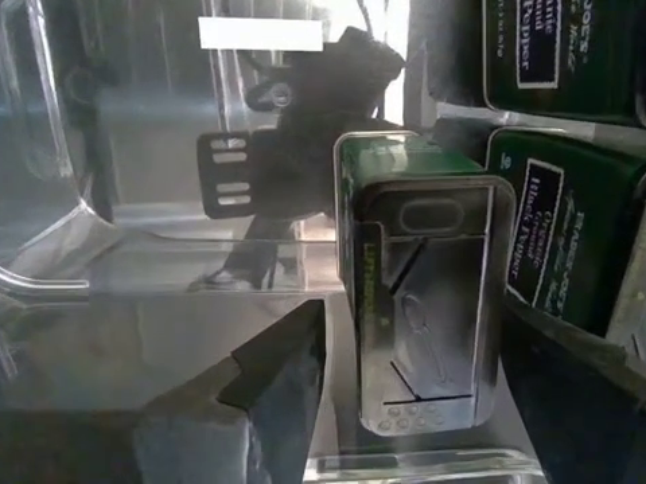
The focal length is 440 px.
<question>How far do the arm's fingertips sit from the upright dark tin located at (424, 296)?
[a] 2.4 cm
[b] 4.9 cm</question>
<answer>[a] 2.4 cm</answer>
